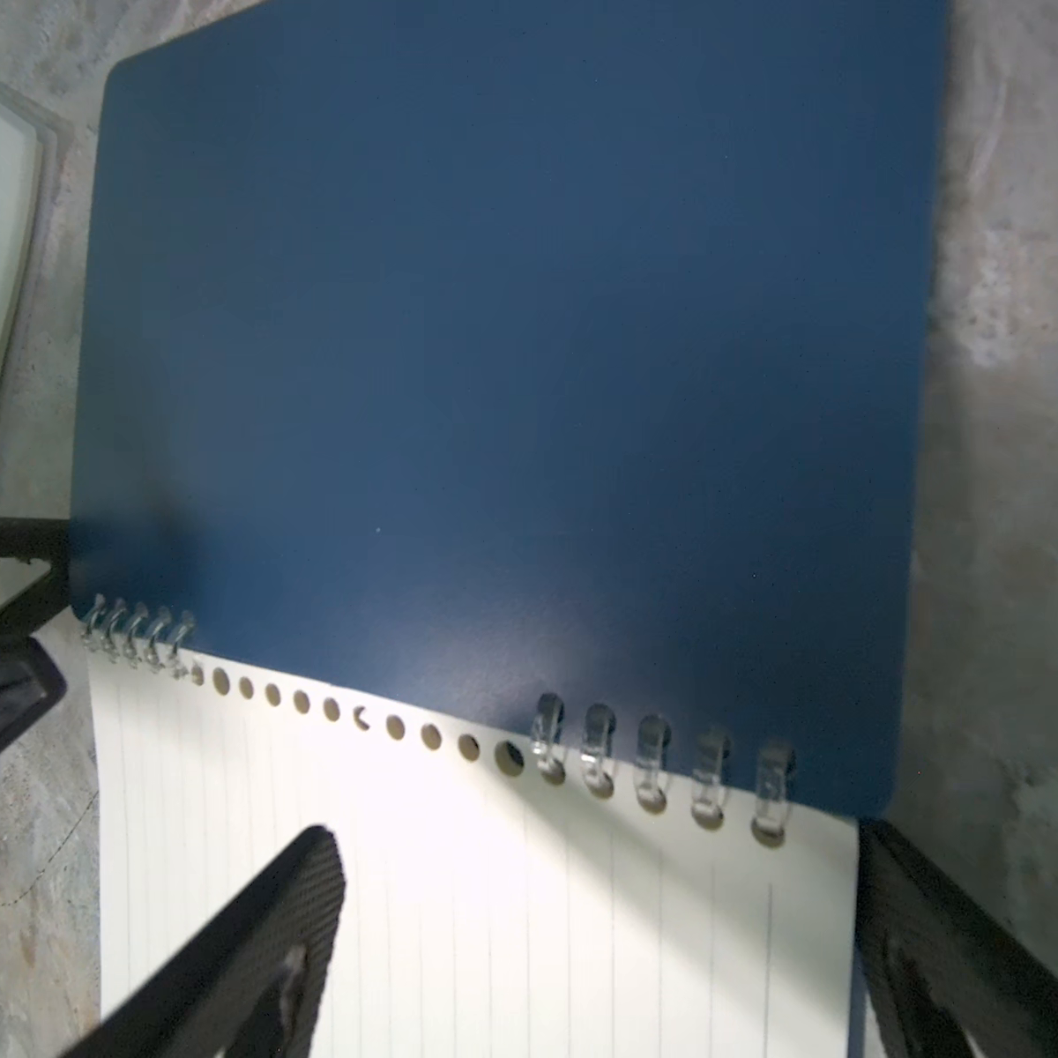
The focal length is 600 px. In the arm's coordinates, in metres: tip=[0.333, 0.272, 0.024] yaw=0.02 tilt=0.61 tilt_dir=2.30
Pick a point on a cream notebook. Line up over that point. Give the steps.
Cream notebook: pixel (556, 920)
Spot straight below the gripper: (611, 818)
Gap right in the image ~ -0.011 m
Gap up in the image ~ -0.022 m
Image right, in the arm's axes = (cos(yaw), sin(yaw)) = (cos(0.02), sin(0.02)) = (1.000, 0.020)
Image up, in the arm's axes = (-sin(yaw), cos(yaw)) = (-0.020, 1.000)
Move = gap right * image right + gap up * image up = -0.011 * (1.000, 0.020) + (-0.022) * (-0.020, 1.000) = (-0.011, -0.022) m
New position = tip + move = (0.333, 0.272) + (-0.011, -0.022) = (0.322, 0.250) m
Distance to move = sqrt((-0.011)**2 + (-0.022)**2) = 0.025 m
Lined up before the move (within 0.02 m)? 0.025 >= 0.02, so no
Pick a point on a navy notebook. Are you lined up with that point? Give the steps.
Navy notebook: pixel (509, 262)
Spot straight below the gripper: (611, 818)
Gap right in the image ~ -0.019 m
Gap up in the image ~ 0.095 m
Image right, in the arm's axes = (cos(yaw), sin(yaw)) = (cos(0.02), sin(0.02)) = (1.000, 0.020)
Image up, in the arm's axes = (-sin(yaw), cos(yaw)) = (-0.020, 1.000)
Move = gap right * image right + gap up * image up = -0.019 * (1.000, 0.020) + 0.095 * (-0.020, 1.000) = (-0.021, 0.095) m
New position = tip + move = (0.333, 0.272) + (-0.021, 0.095) = (0.312, 0.367) m
Distance to move = sqrt((-0.021)**2 + 0.095**2) = 0.097 m
Lined up (within 0.02 m)? 0.097 >= 0.02, so no
